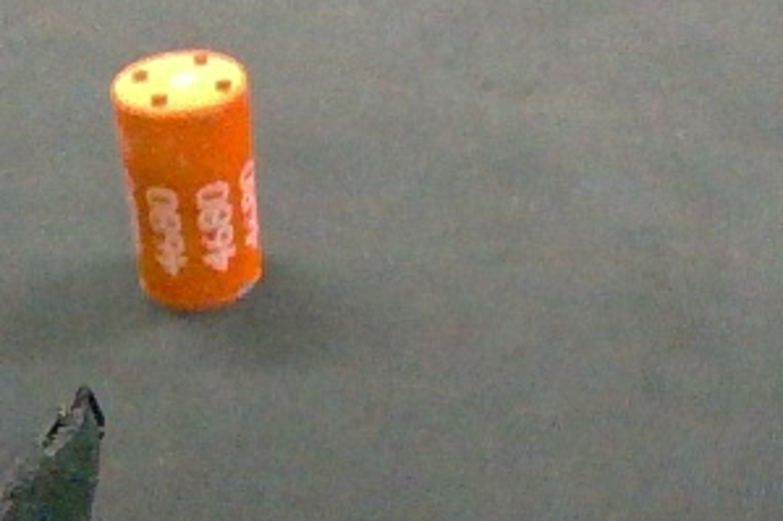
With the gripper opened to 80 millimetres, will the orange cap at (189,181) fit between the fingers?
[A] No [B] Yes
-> B
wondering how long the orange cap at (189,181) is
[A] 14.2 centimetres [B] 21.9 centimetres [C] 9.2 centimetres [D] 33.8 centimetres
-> C
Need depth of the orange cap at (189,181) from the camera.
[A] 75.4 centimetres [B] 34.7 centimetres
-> B
